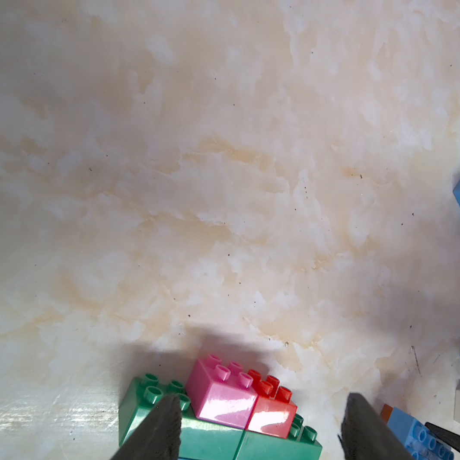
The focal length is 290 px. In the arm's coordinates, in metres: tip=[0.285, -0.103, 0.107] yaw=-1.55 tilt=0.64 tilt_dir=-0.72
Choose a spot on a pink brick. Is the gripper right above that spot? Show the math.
Pink brick: pixel (222, 395)
Where the gripper would land: (189, 334)
Offset right in the image: about 0.010 m
Offset up in the image: about -0.024 m
Image right, in the arm's axes = (cos(yaw), sin(yaw)) = (cos(-1.55), sin(-1.55)) = (0.021, -1.000)
Image up, in the arm's axes = (-sin(yaw), cos(yaw)) = (1.000, 0.021)
Move = offset right * image right + offset up * image up = 0.010 * (0.021, -1.000) + (-0.024) * (1.000, 0.021) = (-0.024, -0.011) m
Goal = tip + move = (0.285, -0.103) + (-0.024, -0.011) = (0.261, -0.114) m
Distance to move = sqrt((-0.024)^2 + (-0.011)^2) = 0.026 m
Lined up (within 0.02 m)? 0.026 >= 0.02, so no
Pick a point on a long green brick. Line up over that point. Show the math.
Long green brick: pixel (210, 442)
Where the gripper would land: (189, 334)
Offset right in the image: about 0.004 m
Offset up in the image: about -0.047 m
Image right, in the arm's axes = (cos(yaw), sin(yaw)) = (cos(-1.55), sin(-1.55)) = (0.021, -1.000)
Image up, in the arm's axes = (-sin(yaw), cos(yaw)) = (1.000, 0.021)
Move = offset right * image right + offset up * image up = 0.004 * (0.021, -1.000) + (-0.047) * (1.000, 0.021) = (-0.047, -0.005) m
Goal = tip + move = (0.285, -0.103) + (-0.047, -0.005) = (0.238, -0.108) m
Distance to move = sqrt((-0.047)^2 + (-0.005)^2) = 0.047 m
Already lined up (within 0.02 m)? 0.047 >= 0.02, so no
